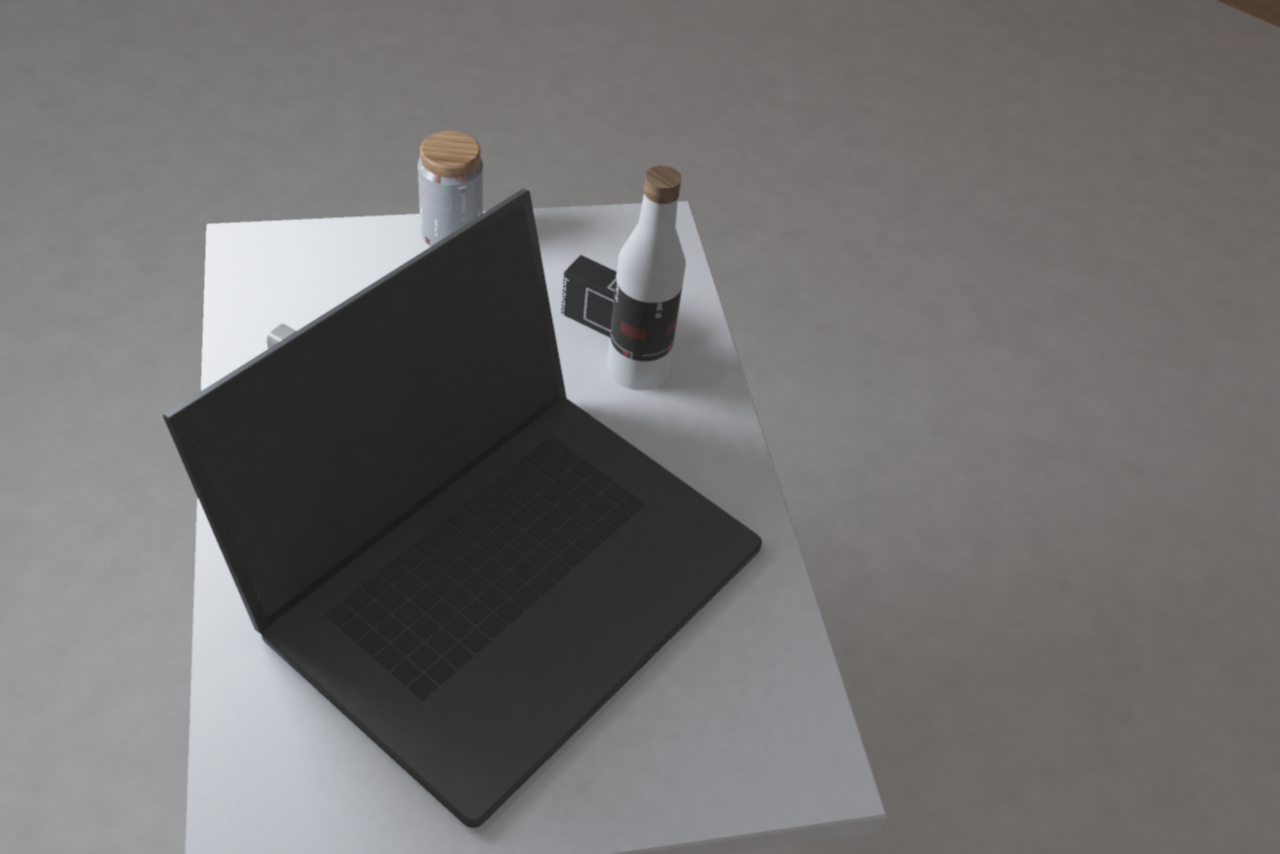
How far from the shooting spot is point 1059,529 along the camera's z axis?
2.37 m

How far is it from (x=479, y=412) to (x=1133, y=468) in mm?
1728

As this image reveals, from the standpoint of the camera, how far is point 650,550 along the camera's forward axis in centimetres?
111.5

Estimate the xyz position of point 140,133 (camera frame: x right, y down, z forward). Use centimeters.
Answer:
(-108.3, -63.6, 285.9)

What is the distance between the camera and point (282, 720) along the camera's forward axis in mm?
994

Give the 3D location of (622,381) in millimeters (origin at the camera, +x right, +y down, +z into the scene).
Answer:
(-17, -43, 1247)

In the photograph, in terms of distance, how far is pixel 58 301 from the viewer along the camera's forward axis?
8.237ft

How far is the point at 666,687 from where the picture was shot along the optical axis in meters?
1.04

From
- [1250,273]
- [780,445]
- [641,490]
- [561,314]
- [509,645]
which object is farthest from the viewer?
[1250,273]

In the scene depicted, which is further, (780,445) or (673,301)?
(780,445)

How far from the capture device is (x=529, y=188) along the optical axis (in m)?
2.86

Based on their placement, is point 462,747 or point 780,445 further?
point 780,445

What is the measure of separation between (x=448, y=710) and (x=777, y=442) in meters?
1.51

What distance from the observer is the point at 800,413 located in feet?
8.21

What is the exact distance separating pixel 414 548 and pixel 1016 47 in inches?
110.85

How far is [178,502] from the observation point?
2232 millimetres

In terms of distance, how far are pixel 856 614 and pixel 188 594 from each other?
3.587ft
